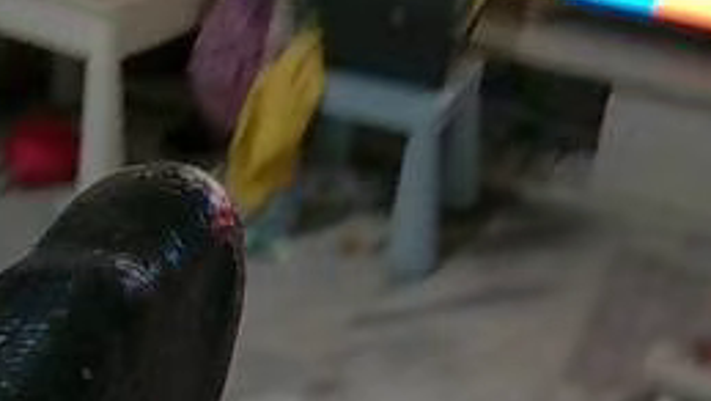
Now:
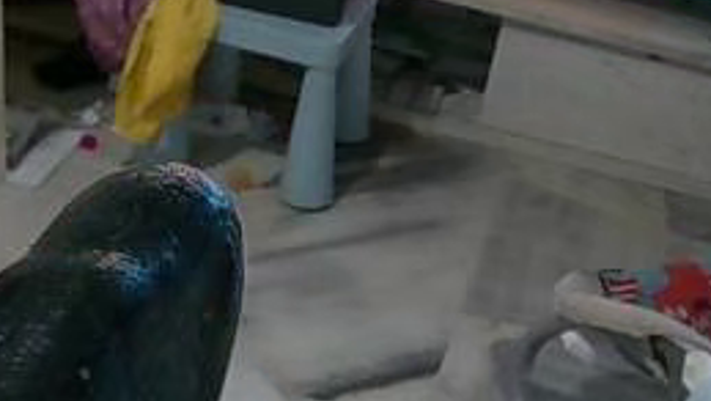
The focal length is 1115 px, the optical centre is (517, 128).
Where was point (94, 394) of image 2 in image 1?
on the gripper
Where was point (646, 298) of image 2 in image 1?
out of view
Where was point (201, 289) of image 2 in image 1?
on the gripper
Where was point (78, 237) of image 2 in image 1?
on the gripper
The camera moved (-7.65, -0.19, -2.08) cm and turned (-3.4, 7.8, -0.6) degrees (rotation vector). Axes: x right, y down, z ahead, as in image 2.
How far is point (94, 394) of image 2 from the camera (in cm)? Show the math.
Match in image 1: it moves with the camera, so can't triangulate
Depth by eye ~ 6.8 cm
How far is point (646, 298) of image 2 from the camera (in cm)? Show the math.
Match in image 1: out of view, so can't triangulate
Depth by eye ~ 137.7 cm
